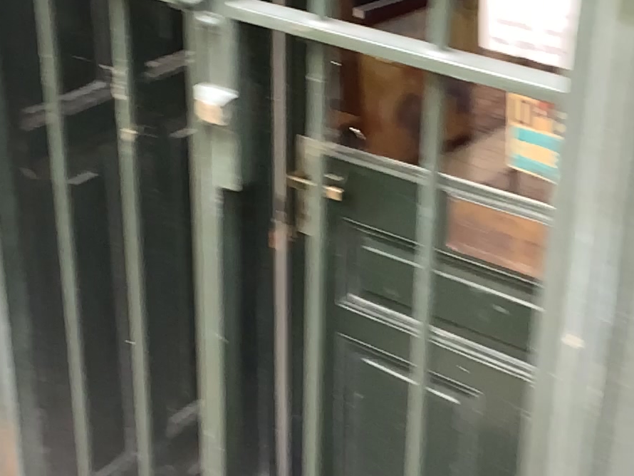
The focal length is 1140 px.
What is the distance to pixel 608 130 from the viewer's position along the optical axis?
902mm

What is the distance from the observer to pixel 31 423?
187 centimetres

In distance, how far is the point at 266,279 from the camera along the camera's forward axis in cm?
219

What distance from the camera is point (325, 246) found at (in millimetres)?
2116

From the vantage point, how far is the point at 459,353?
200cm

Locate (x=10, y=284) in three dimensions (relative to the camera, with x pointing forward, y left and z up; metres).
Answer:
(1.70, 0.46, -0.07)

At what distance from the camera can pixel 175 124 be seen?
1899mm

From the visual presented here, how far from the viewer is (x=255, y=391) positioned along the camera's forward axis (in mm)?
2344

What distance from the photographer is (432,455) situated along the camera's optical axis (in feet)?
7.05

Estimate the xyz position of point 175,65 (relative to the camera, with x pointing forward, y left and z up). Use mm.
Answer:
(1827, 229, 279)

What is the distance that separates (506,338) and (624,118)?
41.6 inches

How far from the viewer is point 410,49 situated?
1098 mm

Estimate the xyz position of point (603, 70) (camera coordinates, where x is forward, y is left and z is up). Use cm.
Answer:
(88, -22, 13)
